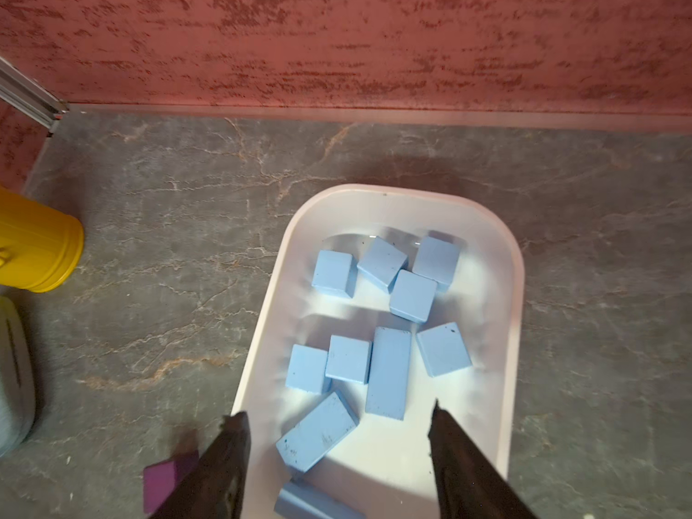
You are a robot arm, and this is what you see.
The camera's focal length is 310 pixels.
How far ahead of the fingertips, along the gripper's axis, is the white tray @ column 517, row 293? A rough figure will do.
10 cm.
For alignment with the white tray @ column 517, row 293, would you move the gripper left or right?
Right.
